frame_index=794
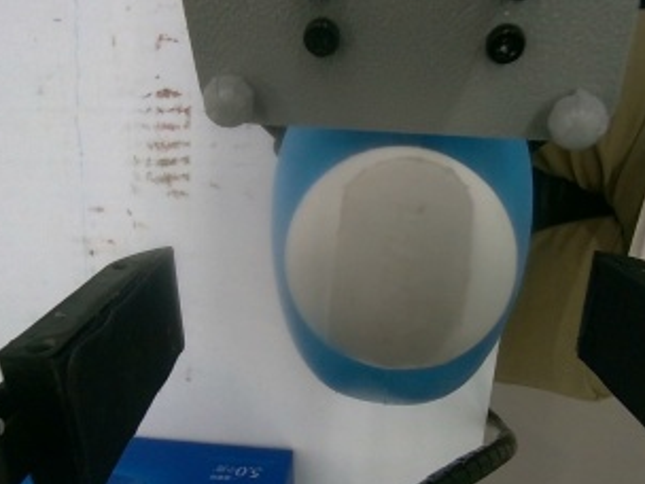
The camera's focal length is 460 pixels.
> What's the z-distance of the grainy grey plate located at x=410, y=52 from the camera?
Roughly 5.6 cm.
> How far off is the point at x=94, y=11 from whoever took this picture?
Roughly 29.9 cm.
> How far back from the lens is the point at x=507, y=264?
Roughly 6.1 cm.
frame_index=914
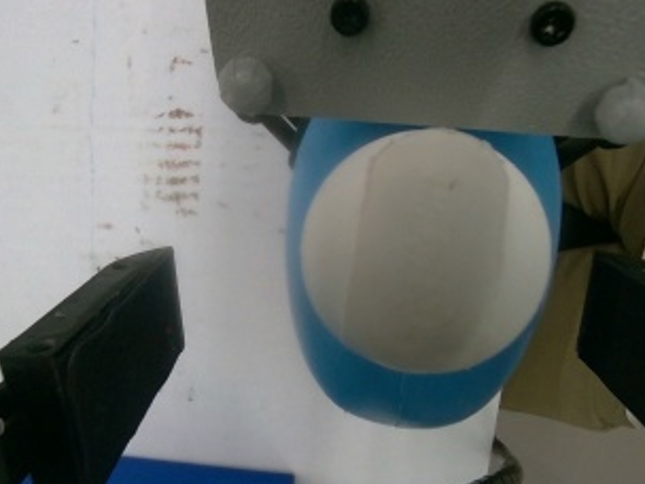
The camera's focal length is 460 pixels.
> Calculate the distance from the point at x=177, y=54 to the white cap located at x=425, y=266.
Roughly 30.3 cm.
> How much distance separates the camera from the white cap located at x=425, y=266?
Roughly 5.3 cm.
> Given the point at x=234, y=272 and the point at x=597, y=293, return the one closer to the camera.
The point at x=597, y=293.
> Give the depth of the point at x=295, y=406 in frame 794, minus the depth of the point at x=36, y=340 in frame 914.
26.6 cm.
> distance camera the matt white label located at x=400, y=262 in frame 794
Roughly 5.8 cm.
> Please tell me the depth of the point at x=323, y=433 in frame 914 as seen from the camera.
Roughly 33.6 cm.
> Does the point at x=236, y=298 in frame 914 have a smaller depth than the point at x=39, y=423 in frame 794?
No.
